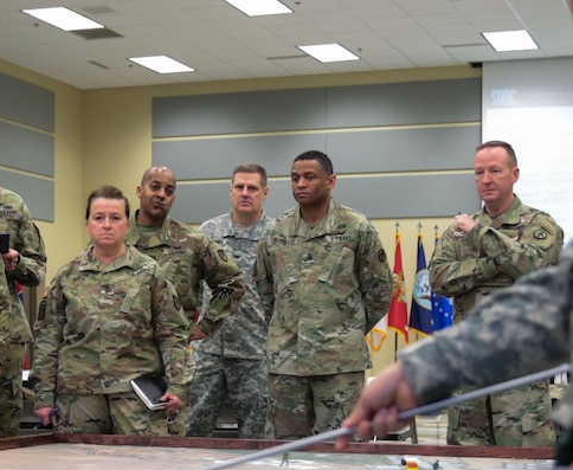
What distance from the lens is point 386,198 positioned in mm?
12333

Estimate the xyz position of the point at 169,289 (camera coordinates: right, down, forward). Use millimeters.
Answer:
(-428, 200, 4192)

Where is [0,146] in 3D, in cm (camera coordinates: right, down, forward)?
(-296, -92, 1175)

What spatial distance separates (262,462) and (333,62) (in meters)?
9.32

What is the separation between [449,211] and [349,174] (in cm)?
113

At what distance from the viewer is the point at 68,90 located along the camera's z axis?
13183 mm

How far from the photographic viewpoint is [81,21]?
1053 cm

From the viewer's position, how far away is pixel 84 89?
1341 centimetres

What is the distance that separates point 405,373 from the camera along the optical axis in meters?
1.36

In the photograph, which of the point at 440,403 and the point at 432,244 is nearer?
the point at 440,403

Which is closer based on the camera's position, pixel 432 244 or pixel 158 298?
pixel 158 298

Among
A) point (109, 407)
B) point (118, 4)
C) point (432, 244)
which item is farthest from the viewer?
point (432, 244)

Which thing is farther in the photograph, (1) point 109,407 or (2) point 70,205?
(2) point 70,205

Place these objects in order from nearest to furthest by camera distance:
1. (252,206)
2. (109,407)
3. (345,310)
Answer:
(109,407) < (345,310) < (252,206)

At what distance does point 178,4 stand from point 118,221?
237 inches

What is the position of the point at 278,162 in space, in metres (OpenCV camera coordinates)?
(-0.09, -0.79, 12.66)

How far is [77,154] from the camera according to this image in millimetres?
13332

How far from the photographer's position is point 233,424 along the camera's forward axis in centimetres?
748

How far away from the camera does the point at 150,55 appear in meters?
11.8

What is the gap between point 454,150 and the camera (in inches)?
481

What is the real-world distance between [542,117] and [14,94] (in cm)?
547

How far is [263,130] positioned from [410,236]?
2.03 meters

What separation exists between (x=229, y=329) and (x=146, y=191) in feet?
2.92
